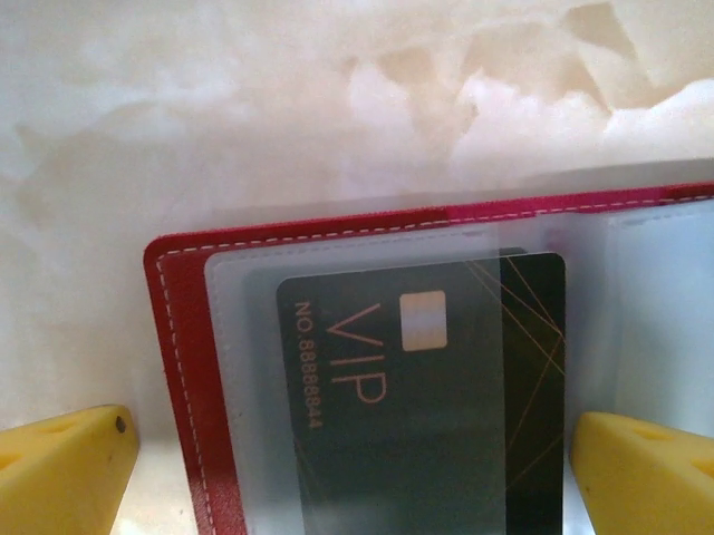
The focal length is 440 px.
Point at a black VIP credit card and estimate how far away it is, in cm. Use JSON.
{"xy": [425, 373], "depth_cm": 8.3}
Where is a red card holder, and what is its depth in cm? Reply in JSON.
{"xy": [174, 259], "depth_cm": 8.5}
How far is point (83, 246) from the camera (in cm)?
8.7
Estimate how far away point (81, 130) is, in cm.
8.3
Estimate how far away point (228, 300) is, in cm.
8.3
